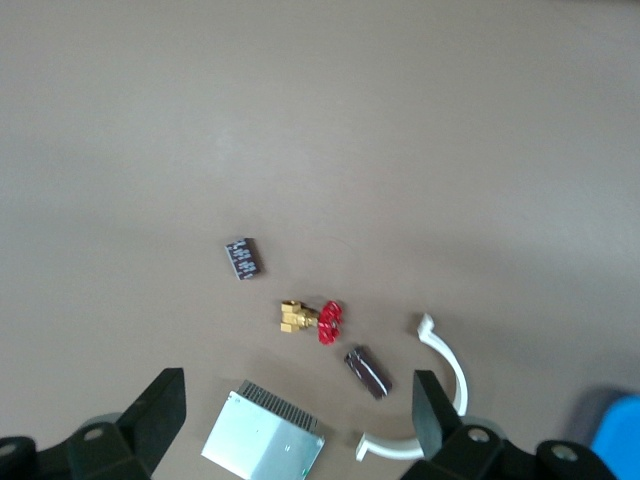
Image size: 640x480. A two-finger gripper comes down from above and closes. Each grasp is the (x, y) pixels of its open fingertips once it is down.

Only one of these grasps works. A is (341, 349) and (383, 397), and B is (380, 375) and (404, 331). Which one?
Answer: A

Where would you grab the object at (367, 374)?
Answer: [[354, 379], [383, 358]]

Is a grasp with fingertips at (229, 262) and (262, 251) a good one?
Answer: Yes

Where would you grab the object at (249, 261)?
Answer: [[229, 264], [262, 250]]

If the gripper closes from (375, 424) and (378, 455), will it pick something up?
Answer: Yes

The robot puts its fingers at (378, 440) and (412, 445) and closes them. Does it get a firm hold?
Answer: No

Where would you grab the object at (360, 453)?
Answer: [[375, 418], [388, 463]]

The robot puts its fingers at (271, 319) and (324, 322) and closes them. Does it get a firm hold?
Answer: No

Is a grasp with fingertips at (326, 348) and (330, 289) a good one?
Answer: Yes

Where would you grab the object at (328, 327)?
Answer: [[310, 347], [350, 289]]

